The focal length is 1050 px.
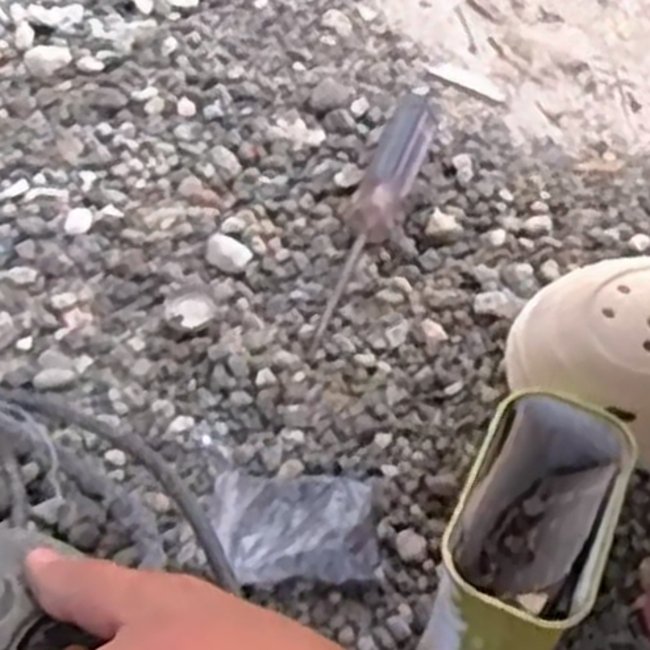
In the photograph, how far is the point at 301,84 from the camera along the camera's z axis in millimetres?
678

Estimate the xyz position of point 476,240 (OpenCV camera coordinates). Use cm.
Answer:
(8.6, -4.8, 59.6)

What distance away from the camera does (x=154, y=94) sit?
66.3 centimetres

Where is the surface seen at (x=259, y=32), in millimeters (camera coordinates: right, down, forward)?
(-45, -201, 711)

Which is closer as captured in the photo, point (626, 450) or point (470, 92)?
point (626, 450)

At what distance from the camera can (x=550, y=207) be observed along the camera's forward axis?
61.4 centimetres

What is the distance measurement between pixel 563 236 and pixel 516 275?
4.5 cm

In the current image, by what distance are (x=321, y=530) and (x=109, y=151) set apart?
0.940 feet

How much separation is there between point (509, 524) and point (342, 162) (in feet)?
0.902

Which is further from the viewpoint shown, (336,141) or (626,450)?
(336,141)

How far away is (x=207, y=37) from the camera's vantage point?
0.702 metres

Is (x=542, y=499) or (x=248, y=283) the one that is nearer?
(x=542, y=499)

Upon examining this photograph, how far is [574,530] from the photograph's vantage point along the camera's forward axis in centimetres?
40.7

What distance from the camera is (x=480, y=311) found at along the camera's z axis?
0.560 meters

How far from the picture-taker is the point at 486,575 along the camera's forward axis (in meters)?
0.423

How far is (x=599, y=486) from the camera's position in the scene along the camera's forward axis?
0.414 metres

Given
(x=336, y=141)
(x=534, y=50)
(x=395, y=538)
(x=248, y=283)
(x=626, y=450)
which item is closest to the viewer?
(x=626, y=450)

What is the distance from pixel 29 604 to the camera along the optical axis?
33.6cm

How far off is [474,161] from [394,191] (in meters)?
0.085

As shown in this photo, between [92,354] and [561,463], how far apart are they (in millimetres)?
235

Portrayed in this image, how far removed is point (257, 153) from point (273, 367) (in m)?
0.167

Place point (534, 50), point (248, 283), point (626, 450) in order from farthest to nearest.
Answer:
point (534, 50), point (248, 283), point (626, 450)

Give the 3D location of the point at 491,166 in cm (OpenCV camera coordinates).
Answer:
(10.2, -9.7, 64.0)
